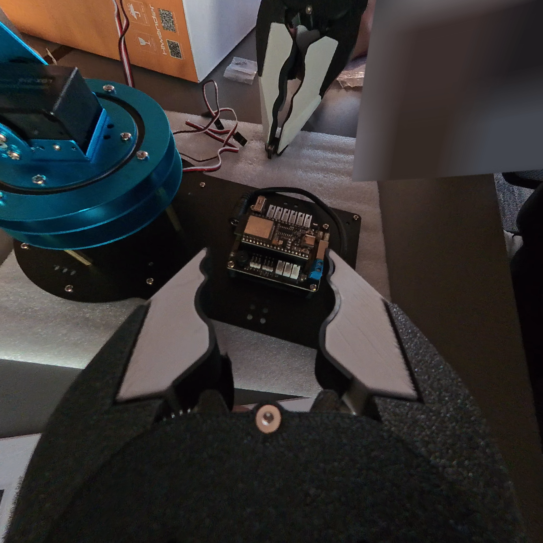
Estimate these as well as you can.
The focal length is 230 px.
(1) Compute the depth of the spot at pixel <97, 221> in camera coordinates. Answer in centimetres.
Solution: Maybe 12 cm.
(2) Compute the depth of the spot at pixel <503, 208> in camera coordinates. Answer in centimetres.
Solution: Maybe 121 cm.
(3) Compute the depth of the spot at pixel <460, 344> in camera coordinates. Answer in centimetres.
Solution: Maybe 18 cm.
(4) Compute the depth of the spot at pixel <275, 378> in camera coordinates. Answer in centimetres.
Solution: Maybe 16 cm.
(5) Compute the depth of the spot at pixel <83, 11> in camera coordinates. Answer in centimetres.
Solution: Maybe 27 cm.
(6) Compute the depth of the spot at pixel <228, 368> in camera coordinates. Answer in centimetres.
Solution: Maybe 16 cm.
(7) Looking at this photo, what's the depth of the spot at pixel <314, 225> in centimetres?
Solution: That's 18 cm.
